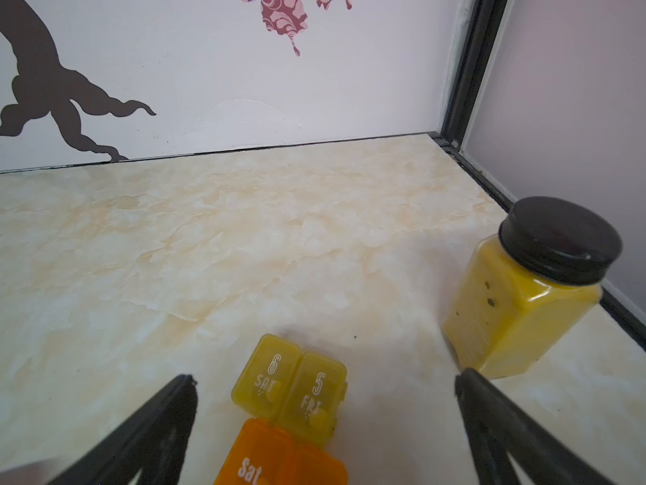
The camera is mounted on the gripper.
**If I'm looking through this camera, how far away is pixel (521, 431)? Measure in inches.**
Close to 2.7 in.

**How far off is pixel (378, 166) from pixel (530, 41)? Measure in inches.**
Looks like 9.3 in.

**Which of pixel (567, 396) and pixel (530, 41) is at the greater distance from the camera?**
The farther one is pixel (530, 41).

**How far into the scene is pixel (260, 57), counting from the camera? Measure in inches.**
I'd say 15.4 in.

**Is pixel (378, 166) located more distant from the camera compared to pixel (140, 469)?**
Yes

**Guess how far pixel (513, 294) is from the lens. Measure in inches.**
Depth: 5.3 in.

